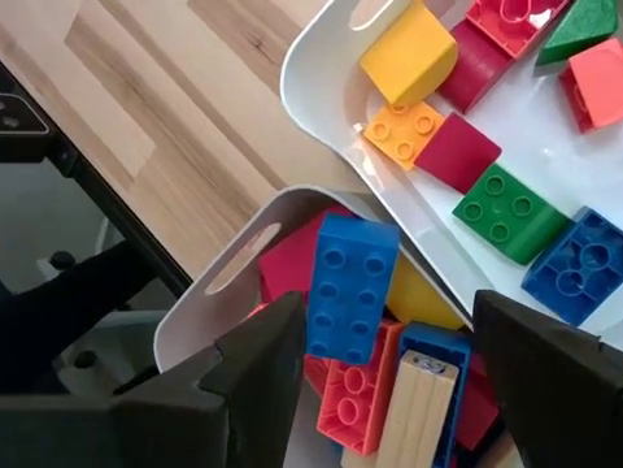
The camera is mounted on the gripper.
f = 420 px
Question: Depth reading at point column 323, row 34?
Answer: Roughly 0.169 m.

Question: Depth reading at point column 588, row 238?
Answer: Roughly 0.182 m.

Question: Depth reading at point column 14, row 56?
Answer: Roughly 0.360 m.

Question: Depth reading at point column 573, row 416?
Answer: Roughly 0.064 m.

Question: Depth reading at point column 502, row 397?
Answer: Roughly 0.090 m.

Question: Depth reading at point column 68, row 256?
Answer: Roughly 1.595 m.

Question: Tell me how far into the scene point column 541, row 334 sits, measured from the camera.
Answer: Roughly 0.075 m.

